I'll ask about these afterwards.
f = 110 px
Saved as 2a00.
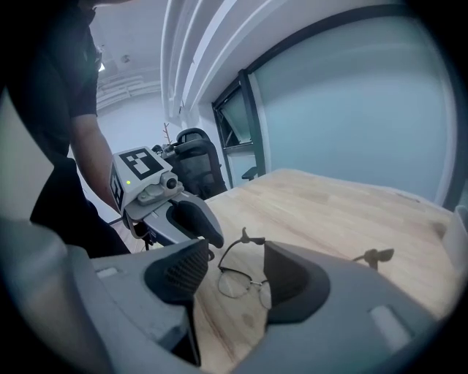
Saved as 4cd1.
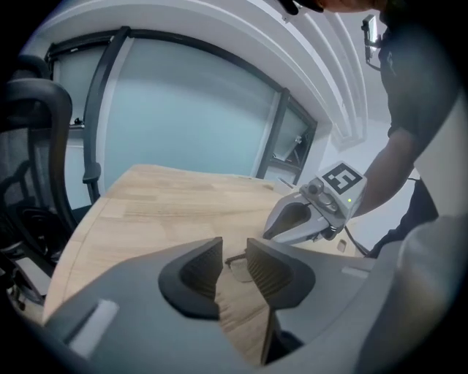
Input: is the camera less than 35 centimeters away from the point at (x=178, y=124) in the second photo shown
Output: Nope
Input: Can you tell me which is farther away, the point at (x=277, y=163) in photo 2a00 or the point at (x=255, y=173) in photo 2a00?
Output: point at (x=277, y=163) in photo 2a00
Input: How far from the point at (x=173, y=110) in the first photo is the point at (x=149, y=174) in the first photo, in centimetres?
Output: 265.3
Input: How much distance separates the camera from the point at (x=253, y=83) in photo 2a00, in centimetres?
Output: 97.5
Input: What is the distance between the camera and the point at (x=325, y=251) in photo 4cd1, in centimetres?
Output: 24.9
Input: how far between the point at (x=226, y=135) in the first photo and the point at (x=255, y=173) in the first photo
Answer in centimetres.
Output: 137.9
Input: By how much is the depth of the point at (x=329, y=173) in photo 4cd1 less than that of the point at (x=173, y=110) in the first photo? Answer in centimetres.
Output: 174.3
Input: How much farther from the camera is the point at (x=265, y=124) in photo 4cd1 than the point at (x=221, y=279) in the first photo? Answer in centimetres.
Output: 105.2
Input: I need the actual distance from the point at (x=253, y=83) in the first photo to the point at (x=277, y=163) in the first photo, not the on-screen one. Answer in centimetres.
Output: 97.9
